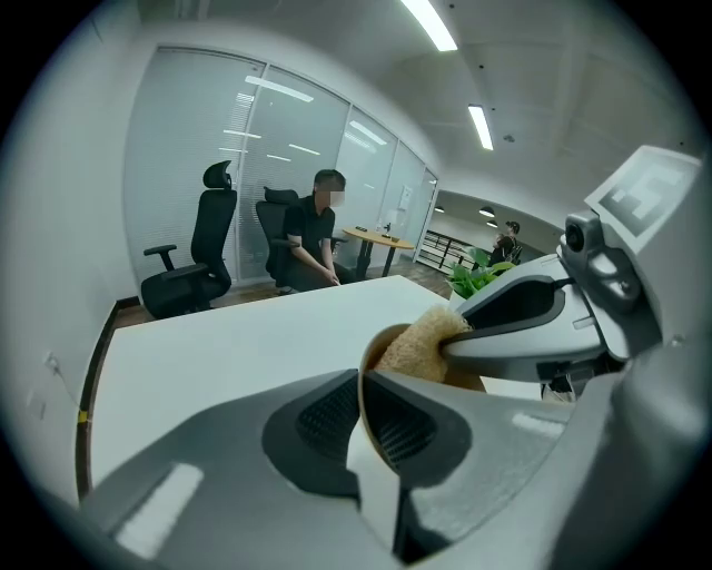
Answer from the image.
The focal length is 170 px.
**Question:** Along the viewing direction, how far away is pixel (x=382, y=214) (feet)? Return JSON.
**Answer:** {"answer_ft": 8.9}

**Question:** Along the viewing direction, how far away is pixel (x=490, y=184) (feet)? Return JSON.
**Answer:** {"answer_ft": 9.2}

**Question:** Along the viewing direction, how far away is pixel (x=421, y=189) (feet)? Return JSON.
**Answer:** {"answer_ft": 10.3}

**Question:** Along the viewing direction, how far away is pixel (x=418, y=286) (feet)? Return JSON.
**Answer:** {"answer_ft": 2.1}

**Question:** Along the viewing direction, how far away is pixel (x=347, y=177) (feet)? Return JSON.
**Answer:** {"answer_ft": 6.5}

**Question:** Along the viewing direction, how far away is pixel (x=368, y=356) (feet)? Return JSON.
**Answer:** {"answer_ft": 0.4}

